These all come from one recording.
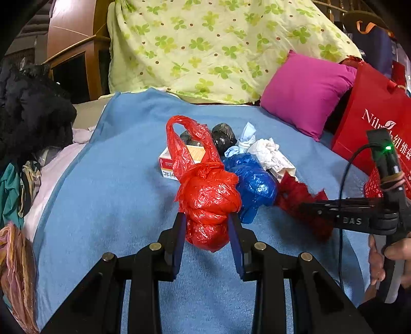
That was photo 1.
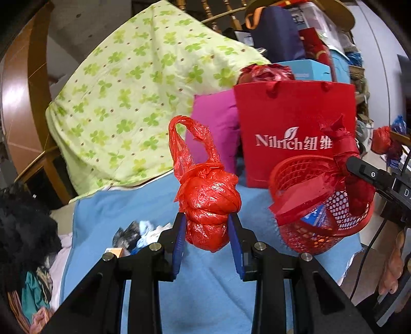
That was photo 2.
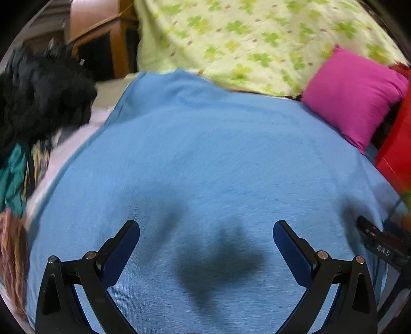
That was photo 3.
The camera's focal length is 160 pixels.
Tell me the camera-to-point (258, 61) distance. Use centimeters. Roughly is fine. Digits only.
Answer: 61
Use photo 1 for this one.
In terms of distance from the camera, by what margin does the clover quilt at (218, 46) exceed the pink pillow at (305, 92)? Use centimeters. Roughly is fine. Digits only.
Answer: 29
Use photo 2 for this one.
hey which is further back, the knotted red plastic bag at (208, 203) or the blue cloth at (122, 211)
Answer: blue cloth
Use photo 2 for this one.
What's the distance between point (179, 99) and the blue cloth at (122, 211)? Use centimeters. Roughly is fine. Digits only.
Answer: 67
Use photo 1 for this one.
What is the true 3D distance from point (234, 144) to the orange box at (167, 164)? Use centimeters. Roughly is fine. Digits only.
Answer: 15
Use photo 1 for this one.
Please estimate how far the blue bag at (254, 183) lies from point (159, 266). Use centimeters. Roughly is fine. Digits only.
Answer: 15
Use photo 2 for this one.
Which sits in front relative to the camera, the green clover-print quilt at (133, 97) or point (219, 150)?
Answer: point (219, 150)
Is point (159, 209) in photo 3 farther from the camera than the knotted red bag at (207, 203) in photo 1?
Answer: yes
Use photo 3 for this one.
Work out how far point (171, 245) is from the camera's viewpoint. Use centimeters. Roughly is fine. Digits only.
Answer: 15
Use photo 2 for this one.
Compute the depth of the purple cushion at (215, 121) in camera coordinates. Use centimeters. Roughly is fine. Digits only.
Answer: 56
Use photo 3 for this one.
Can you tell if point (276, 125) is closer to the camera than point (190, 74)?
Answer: yes
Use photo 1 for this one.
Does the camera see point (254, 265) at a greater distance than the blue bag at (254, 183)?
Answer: no
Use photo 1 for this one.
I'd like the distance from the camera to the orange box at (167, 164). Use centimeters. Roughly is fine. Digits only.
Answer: 26
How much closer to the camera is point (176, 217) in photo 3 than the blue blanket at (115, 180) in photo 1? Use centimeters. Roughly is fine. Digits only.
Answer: 9
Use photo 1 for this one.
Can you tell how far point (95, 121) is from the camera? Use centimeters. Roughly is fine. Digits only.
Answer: 47
